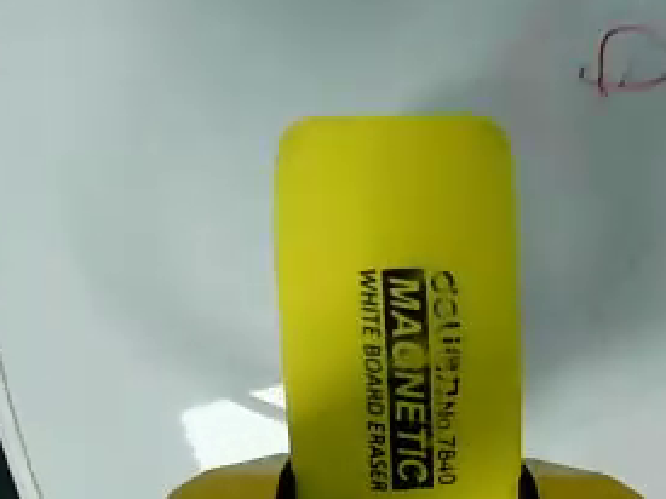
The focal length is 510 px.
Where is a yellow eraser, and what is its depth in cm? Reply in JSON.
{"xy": [398, 231], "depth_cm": 9.4}
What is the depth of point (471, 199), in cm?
9.7
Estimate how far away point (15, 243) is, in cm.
20.2
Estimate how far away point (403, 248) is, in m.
0.094
